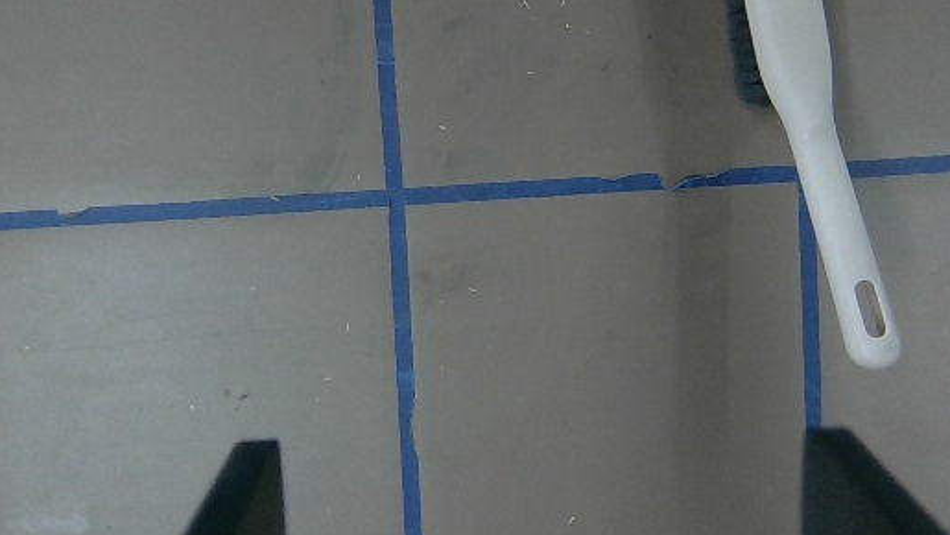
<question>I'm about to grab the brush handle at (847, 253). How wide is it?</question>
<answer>The width of the brush handle at (847, 253) is 24 mm.</answer>
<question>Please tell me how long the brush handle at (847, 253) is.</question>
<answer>The longest measurement of the brush handle at (847, 253) is around 120 mm.</answer>
